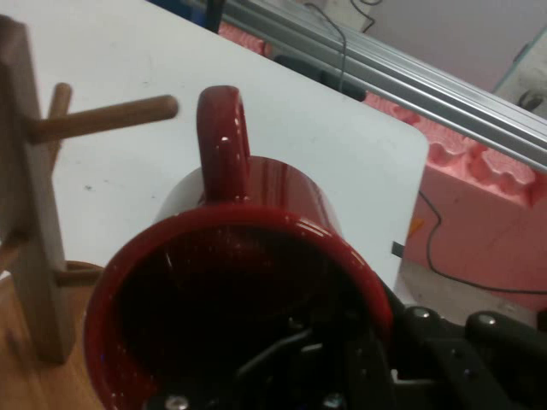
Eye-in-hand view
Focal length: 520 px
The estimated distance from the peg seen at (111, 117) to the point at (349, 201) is 445 millimetres.
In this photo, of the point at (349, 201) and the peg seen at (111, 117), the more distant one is the point at (349, 201).
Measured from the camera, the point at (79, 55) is 623 millimetres away.
